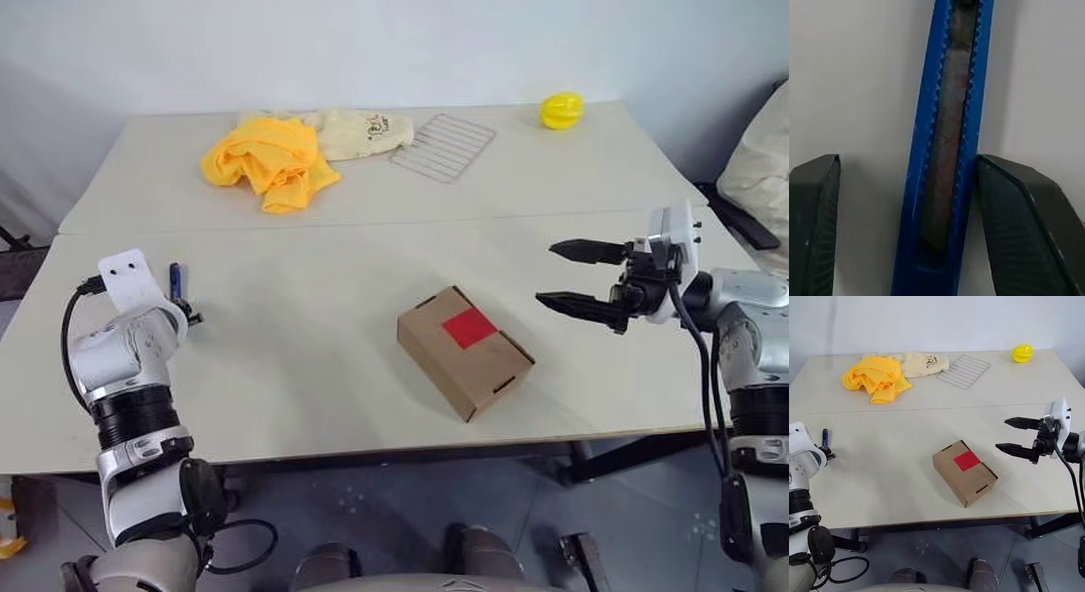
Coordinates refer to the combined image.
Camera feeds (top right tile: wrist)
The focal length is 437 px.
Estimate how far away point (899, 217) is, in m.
0.10
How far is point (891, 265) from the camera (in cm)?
9.9
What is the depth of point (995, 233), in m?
0.09
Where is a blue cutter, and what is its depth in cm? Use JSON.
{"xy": [953, 111], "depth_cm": 9.8}
